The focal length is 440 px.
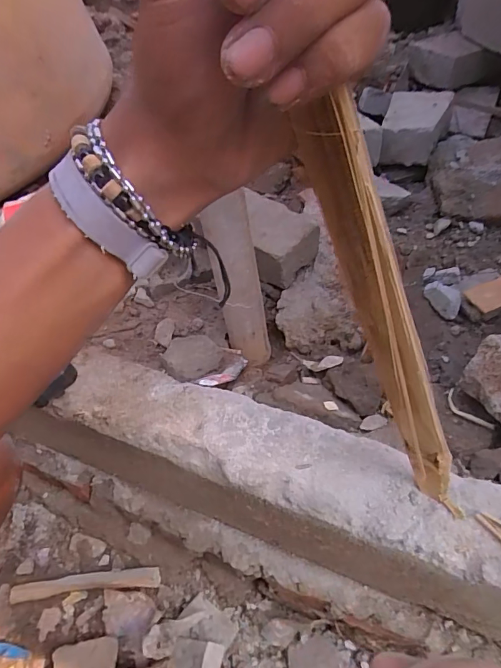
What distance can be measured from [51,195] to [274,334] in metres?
0.535

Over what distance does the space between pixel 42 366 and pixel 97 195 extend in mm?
86

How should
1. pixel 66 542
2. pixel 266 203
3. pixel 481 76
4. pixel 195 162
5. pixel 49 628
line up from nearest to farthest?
pixel 195 162
pixel 49 628
pixel 66 542
pixel 266 203
pixel 481 76

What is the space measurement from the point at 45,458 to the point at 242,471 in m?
0.339

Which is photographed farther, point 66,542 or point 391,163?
point 391,163

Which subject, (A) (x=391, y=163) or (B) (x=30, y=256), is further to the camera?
(A) (x=391, y=163)

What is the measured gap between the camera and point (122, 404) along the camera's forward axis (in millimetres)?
394

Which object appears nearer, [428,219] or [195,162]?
[195,162]

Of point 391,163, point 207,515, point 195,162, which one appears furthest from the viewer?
point 391,163

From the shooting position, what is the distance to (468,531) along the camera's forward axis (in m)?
0.306

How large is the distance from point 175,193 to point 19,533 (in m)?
0.622

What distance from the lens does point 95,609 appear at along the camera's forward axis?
553mm

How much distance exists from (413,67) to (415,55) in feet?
0.085

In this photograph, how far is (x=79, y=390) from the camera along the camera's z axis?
0.410 m

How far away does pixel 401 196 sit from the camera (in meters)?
0.778

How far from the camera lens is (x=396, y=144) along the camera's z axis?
84.6 cm

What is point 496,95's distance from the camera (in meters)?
1.014

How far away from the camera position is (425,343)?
60.2 cm

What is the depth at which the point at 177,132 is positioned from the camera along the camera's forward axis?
0.160 m

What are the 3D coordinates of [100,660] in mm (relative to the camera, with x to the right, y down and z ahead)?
(-171, 371, 501)

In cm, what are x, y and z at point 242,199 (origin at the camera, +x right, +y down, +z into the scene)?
(-0.9, -15.5, 50.9)

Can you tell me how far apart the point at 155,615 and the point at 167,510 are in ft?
0.456

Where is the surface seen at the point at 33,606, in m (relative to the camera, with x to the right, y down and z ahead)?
(-0.276, 0.347, 0.562)
